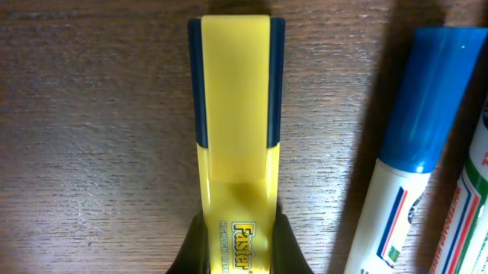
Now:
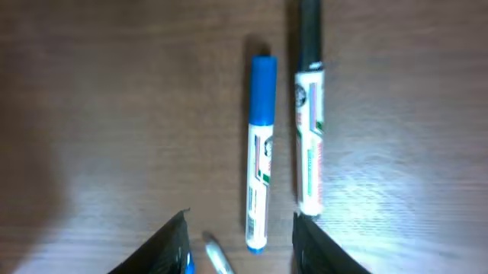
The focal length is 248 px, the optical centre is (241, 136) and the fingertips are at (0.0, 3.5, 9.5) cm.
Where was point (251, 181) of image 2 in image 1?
[367, 259]
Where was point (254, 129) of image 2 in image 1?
[400, 177]
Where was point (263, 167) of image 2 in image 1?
[396, 240]
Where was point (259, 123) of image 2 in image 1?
[412, 167]
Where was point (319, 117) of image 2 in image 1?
out of view
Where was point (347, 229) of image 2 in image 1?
out of view
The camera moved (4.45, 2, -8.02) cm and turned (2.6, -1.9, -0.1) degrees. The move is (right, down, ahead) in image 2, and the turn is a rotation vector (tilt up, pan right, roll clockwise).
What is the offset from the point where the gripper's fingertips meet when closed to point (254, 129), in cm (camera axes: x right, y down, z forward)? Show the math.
Match in image 1: (400, 177)
Lens distortion: small
With the camera's turn undone = (400, 177) rotated by (-2.6, 1.9, 0.1) degrees = (413, 190)
Parallax in x = 413 - 254 = 159 px
Pixels from centre = 413 - 241 = 172 px
Depth = (focal length * move right - pixels from centre * move ahead) / parallax = (248 * 4.45 - 172 * (-8.02)) / 159 = (1103.6 - (-1379.44)) / 159 = 2483.04 / 159 = 15.6 cm
Right of the camera = (x - centre x) * depth / focal length = (254 - 241) * 15.6 / 248 = 0.8 cm
Down from the camera = (y - centre y) * depth / focal length = (129 - 136) * 15.6 / 248 = -0.4 cm
From the fingertips = (right, down, depth) - fingertips = (0.8, -0.4, 15.6) - (0.0, 3.5, 9.5) = (0.8, -3.9, 6.1) cm
Would the fingertips close on that exact spot? no
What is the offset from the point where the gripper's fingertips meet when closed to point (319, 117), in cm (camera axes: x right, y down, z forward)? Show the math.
Match in image 1: out of view, so can't triangulate
Depth ≈ 14.2 cm
Right of the camera = (x - centre x) * depth / focal length = (319 - 241) * 14.2 / 248 = 4.5 cm
Down from the camera = (y - centre y) * depth / focal length = (117 - 136) * 14.2 / 248 = -1.1 cm
From the fingertips = (right, down, depth) - fingertips = (4.5, -1.1, 14.2) - (0.0, 3.5, 9.5) = (4.5, -4.6, 4.7) cm
Would the fingertips close on that exact spot? no
